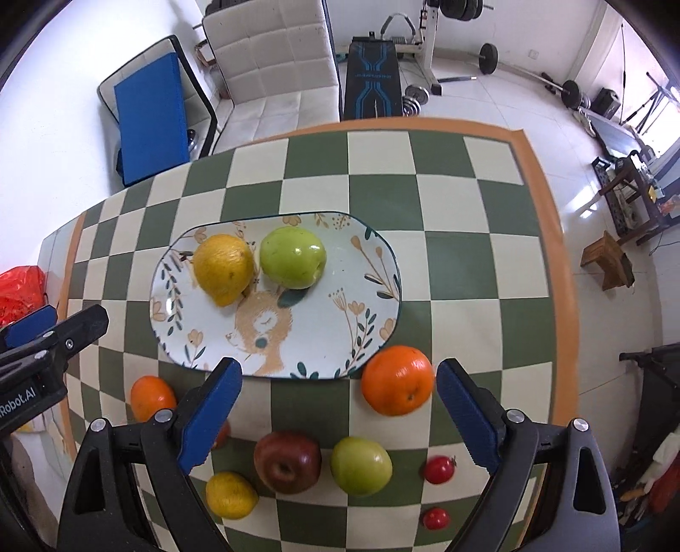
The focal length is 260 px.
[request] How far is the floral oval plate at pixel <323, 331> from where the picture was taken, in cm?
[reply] The camera is 24.3 centimetres from the floral oval plate at pixel <323, 331>.
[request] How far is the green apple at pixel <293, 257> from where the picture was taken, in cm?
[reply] The camera is 21.4 centimetres from the green apple at pixel <293, 257>.
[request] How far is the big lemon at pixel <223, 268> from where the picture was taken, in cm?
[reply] The camera is 21.3 centimetres from the big lemon at pixel <223, 268>.
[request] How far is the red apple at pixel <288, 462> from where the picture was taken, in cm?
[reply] The camera is 17.9 centimetres from the red apple at pixel <288, 462>.
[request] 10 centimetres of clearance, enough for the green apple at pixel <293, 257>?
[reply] Yep.
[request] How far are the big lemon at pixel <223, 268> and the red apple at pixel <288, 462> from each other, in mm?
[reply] About 175 millimetres.
